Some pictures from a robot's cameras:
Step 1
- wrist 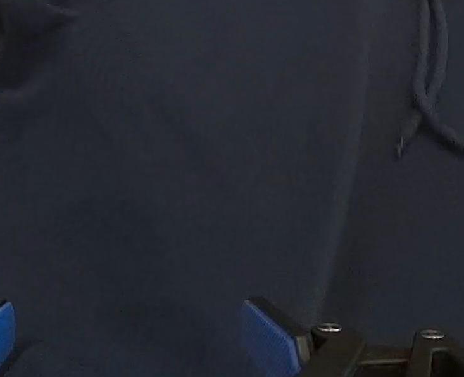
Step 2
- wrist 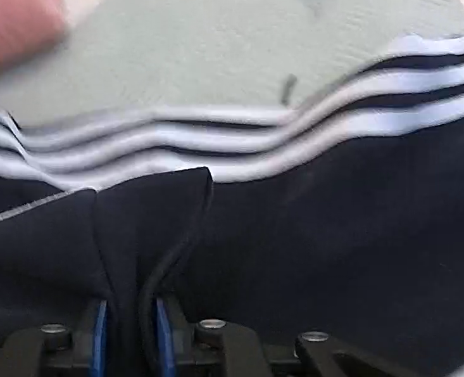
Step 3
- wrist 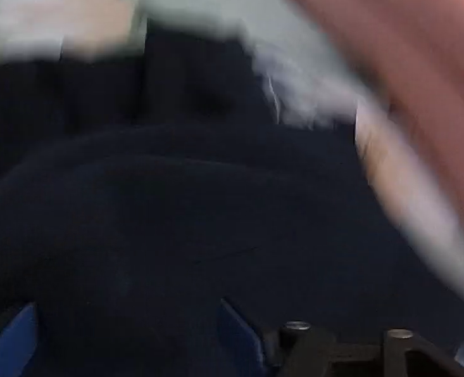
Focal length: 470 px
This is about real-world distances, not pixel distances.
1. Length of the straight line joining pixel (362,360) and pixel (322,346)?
0.4 inches
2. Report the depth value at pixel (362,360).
3.5 inches
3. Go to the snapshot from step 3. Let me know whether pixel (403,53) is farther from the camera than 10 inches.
yes
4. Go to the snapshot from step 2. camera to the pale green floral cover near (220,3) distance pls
14.8 inches
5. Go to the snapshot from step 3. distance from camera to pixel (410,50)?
19.9 inches
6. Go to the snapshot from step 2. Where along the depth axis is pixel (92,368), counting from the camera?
3.5 inches
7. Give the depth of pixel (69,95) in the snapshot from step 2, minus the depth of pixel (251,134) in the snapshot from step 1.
3.2 inches
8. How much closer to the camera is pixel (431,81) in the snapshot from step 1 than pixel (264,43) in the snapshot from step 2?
2.3 inches
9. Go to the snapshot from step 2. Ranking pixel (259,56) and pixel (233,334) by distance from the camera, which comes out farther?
pixel (259,56)
